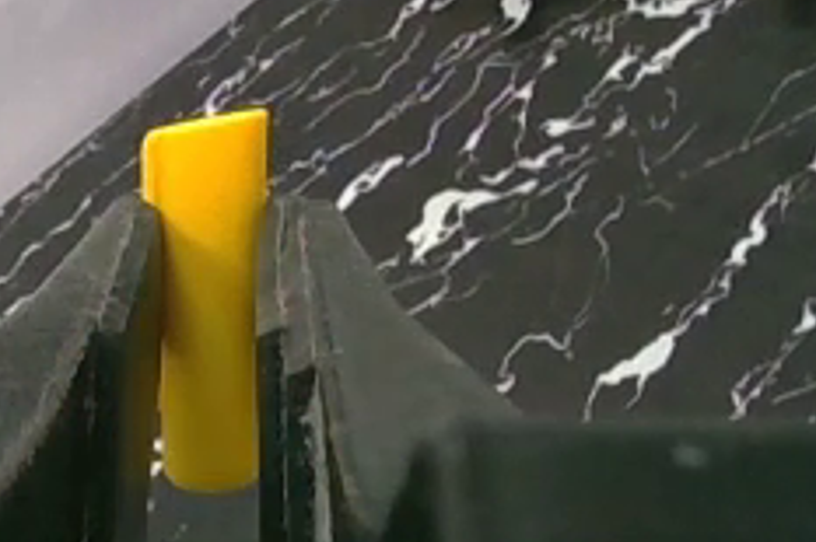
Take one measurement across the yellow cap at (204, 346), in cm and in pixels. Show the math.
Real size ≈ 4.0 cm
Opposite edges: (204, 120), (204, 491)
Apparent size = 491 - 120 = 371 px
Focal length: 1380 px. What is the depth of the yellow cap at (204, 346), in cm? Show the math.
Distance = focal length · real size / apparent size = 1380 · 4.0 / 371 = 14.9 cm
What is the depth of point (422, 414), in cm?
8.5
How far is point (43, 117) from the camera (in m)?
0.774
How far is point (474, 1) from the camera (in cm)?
67.4
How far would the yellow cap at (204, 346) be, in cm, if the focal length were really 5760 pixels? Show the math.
Distance = focal length · real size / apparent size = 5760 · 4.0 / 371 = 62.1 cm
